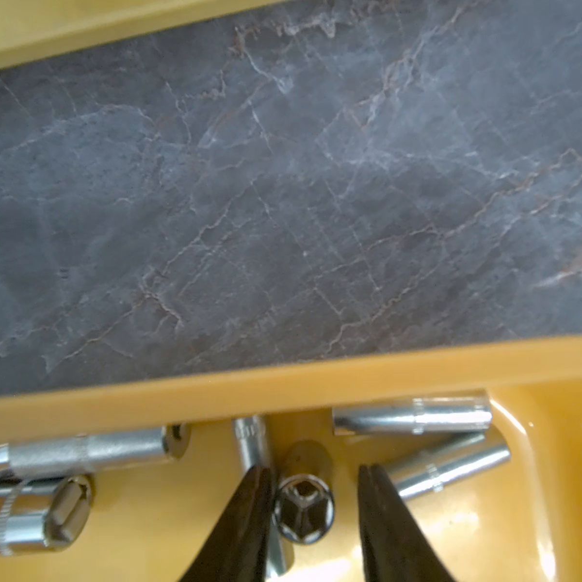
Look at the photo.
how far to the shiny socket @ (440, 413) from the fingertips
1.6 inches
